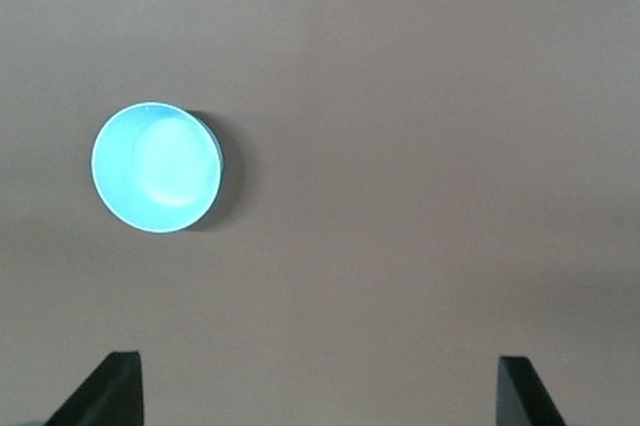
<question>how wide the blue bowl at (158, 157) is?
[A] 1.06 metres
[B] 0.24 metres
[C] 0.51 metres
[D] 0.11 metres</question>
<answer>[D] 0.11 metres</answer>
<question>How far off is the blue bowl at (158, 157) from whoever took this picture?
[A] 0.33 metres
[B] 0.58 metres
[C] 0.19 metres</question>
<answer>[B] 0.58 metres</answer>
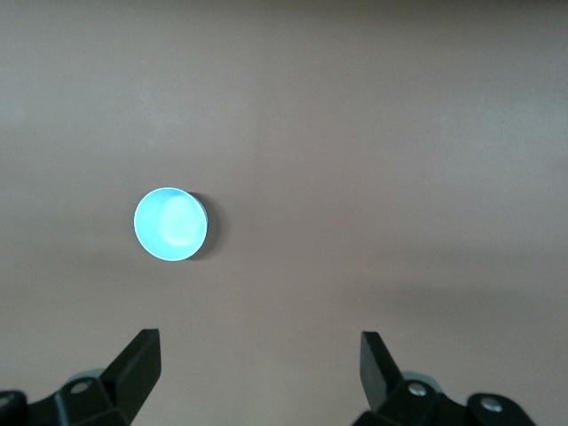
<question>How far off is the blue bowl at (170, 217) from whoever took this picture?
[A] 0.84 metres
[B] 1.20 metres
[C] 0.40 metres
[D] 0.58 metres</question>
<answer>[D] 0.58 metres</answer>
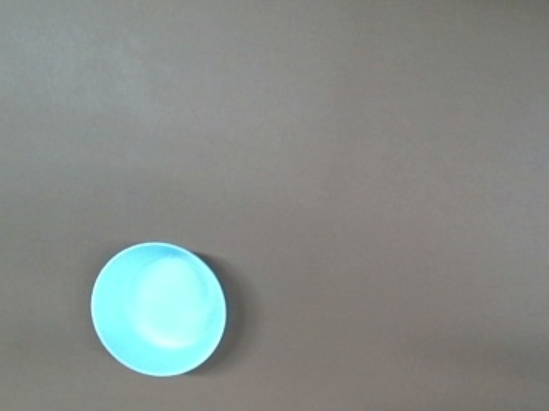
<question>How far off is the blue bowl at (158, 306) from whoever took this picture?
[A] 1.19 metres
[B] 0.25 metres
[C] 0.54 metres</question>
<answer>[C] 0.54 metres</answer>
